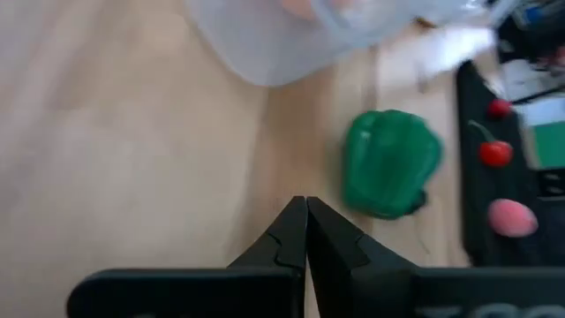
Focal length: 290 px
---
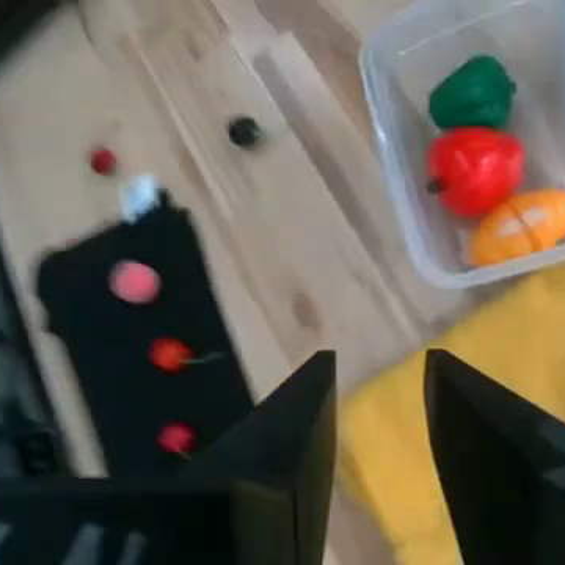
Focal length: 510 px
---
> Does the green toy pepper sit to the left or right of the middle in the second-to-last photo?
right
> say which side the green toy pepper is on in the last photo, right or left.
right
